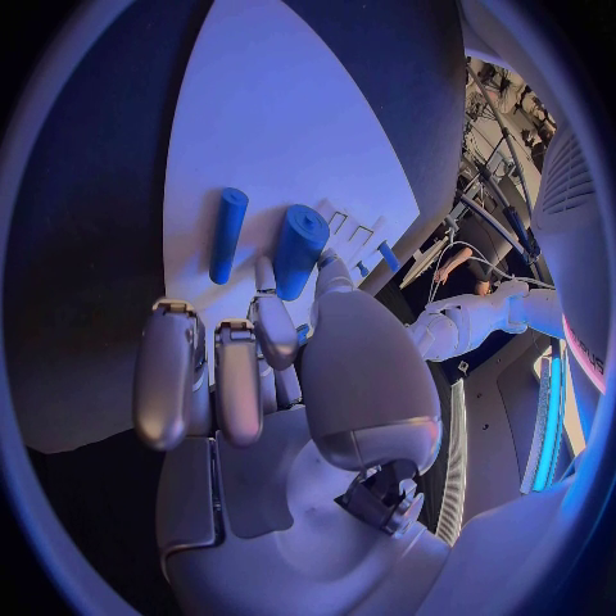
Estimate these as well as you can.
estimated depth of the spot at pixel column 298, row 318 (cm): 31
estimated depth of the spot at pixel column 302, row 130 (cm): 8
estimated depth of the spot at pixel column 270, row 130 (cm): 7
